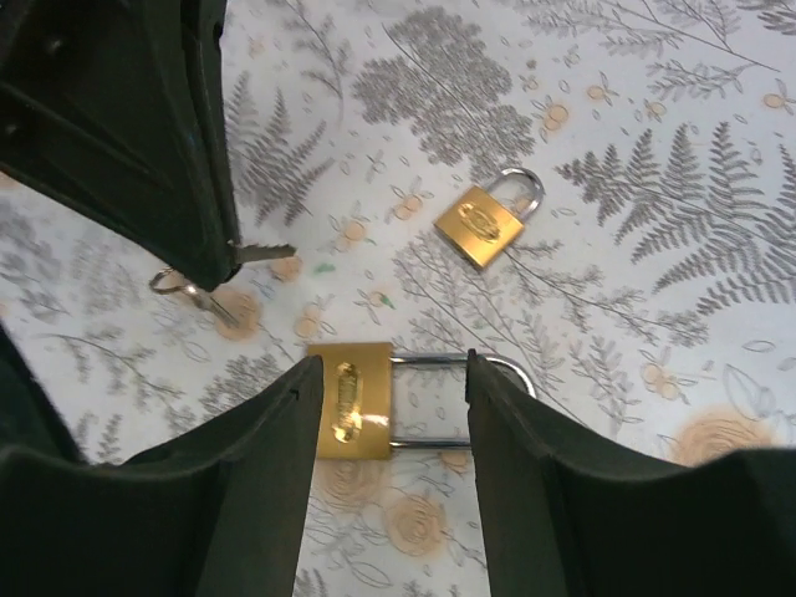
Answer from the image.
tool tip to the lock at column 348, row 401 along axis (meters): 0.035
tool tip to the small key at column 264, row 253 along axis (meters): 0.046
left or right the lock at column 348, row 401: left
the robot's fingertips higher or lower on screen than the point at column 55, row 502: higher
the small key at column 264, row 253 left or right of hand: left
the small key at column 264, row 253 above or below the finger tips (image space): above
